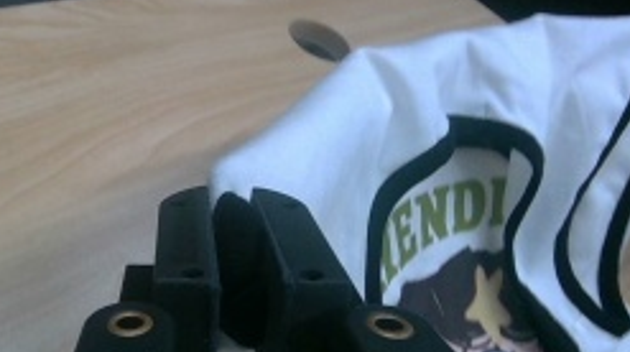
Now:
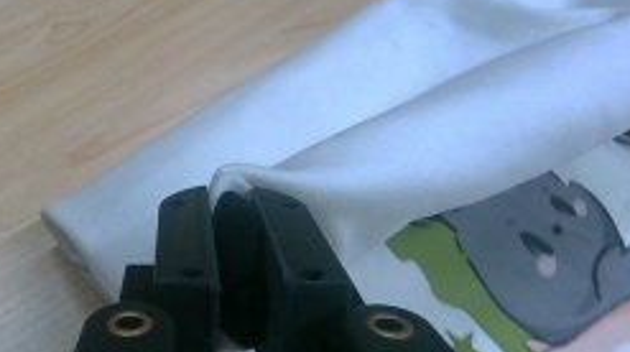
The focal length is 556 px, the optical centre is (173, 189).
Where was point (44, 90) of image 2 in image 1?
out of view
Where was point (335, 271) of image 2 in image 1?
on the gripper
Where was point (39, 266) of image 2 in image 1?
out of view
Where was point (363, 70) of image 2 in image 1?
out of view
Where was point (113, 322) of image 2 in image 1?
on the gripper
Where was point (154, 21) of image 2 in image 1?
hidden
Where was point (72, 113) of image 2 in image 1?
out of view
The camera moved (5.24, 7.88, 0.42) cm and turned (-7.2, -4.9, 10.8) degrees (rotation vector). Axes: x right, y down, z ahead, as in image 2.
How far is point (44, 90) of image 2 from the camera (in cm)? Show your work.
Match in image 1: out of view, so can't triangulate
Depth ≈ 21.5 cm
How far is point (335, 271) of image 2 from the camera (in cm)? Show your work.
Match in image 1: it moves with the camera, so can't triangulate
Depth ≈ 7.5 cm
